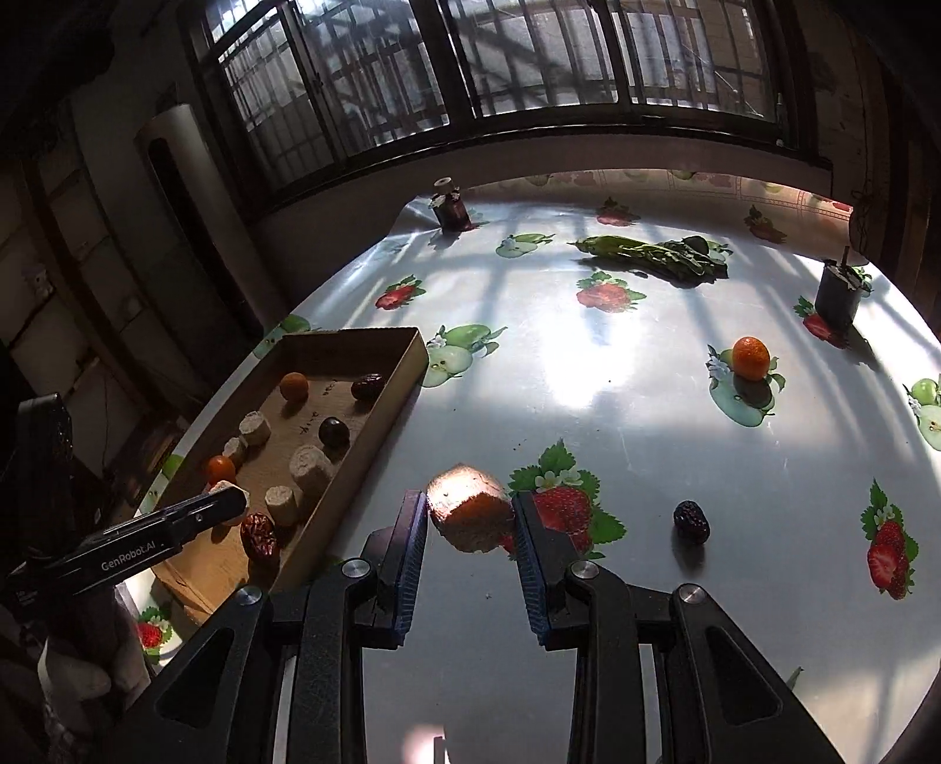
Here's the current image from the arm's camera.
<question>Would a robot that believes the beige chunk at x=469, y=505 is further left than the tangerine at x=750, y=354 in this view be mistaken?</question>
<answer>no</answer>
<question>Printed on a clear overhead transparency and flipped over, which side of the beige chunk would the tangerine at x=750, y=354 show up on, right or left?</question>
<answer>left</answer>
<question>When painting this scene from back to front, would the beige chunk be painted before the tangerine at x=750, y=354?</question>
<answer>no</answer>
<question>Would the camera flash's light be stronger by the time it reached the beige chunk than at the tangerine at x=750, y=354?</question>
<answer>yes</answer>
